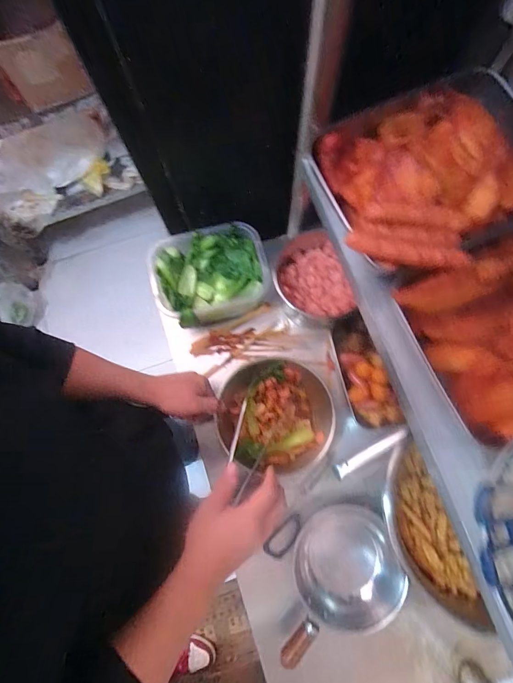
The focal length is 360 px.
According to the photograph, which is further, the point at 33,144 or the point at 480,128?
the point at 33,144

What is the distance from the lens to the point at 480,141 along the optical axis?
1.277 feet

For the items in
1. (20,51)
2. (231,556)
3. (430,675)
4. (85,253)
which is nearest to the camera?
(231,556)

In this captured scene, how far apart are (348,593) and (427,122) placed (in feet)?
2.15

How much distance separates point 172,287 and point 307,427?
329mm

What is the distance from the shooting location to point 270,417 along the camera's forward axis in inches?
23.46

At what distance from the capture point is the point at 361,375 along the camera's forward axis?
1.928 feet

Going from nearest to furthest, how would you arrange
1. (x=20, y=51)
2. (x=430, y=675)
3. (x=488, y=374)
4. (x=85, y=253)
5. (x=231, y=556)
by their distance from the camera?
(x=488, y=374)
(x=231, y=556)
(x=430, y=675)
(x=20, y=51)
(x=85, y=253)

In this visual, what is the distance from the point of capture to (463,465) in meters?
0.36

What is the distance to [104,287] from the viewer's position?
5.489 feet

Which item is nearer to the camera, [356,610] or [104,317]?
[356,610]

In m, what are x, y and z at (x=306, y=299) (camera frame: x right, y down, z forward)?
(0.086, -0.072, 0.614)

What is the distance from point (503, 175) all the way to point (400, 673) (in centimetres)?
69.0

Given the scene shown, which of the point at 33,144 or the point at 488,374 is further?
the point at 33,144

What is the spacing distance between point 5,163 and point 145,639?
59.31 inches

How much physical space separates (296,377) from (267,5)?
462 mm

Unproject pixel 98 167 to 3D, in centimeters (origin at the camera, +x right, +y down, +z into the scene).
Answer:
(-59.3, -65.5, 133.8)

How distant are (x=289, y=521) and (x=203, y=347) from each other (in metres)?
0.33

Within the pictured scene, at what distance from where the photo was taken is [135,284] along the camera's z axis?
168.2cm

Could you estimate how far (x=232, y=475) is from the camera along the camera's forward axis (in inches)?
17.21

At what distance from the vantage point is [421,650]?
537mm

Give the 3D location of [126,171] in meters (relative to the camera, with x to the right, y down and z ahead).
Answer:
(-0.491, -0.645, 1.353)

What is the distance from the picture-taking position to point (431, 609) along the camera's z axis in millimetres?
669
